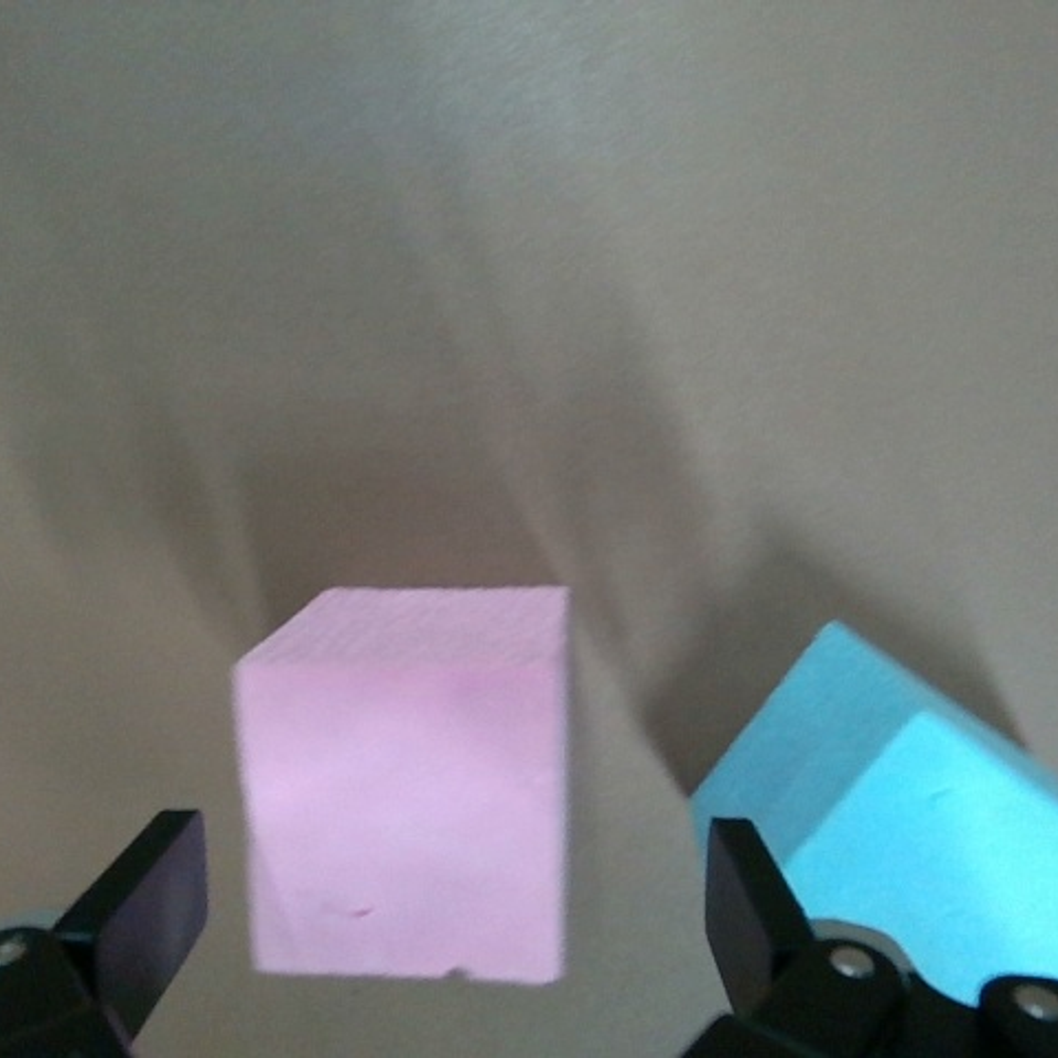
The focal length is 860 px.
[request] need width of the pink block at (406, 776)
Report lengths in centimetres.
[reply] About 6.1 cm.
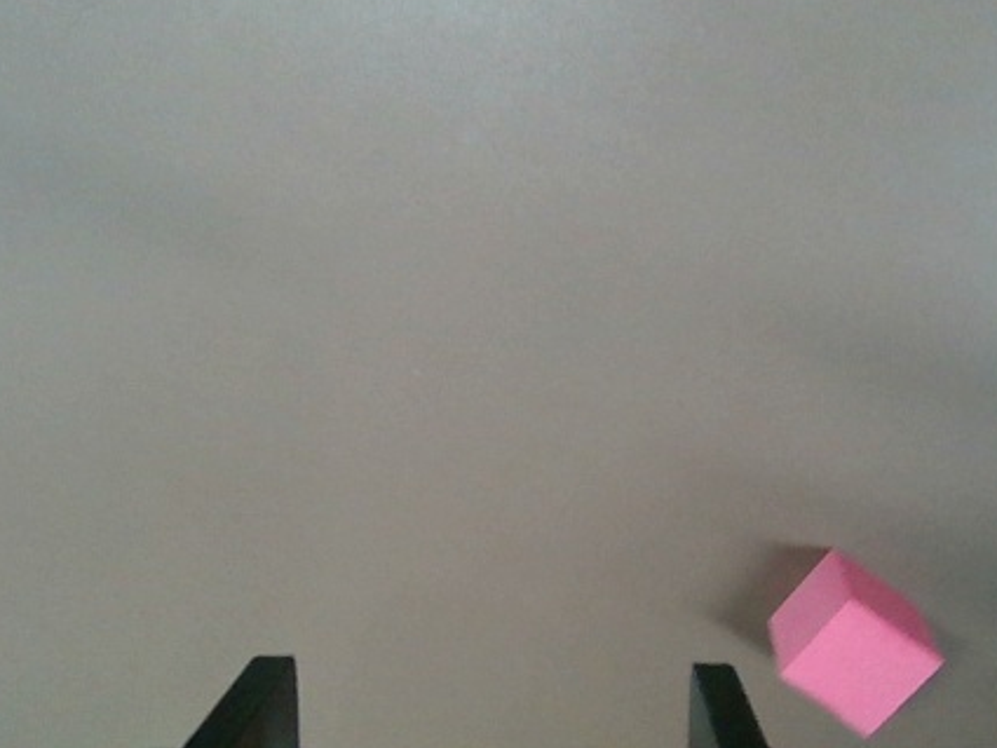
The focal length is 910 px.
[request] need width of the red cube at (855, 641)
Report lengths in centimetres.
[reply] About 8.1 cm.
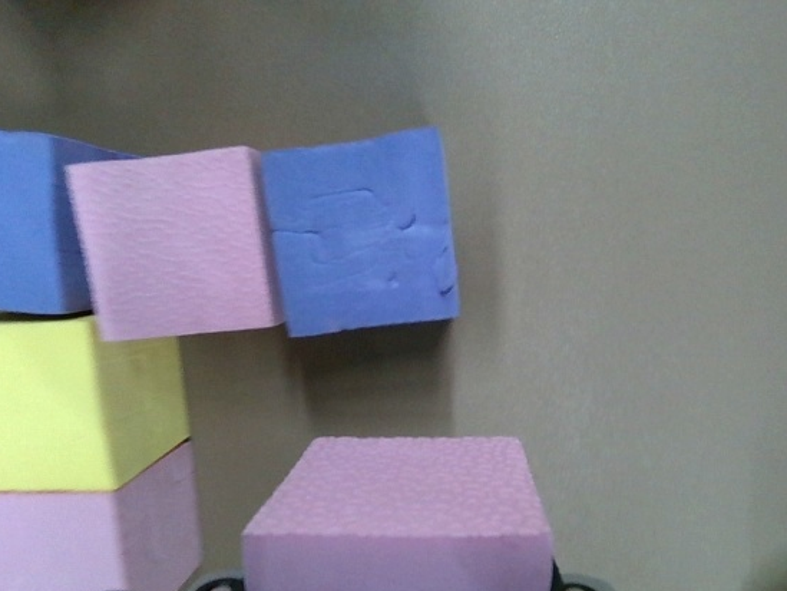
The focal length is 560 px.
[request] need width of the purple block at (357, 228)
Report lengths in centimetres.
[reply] About 6.0 cm.
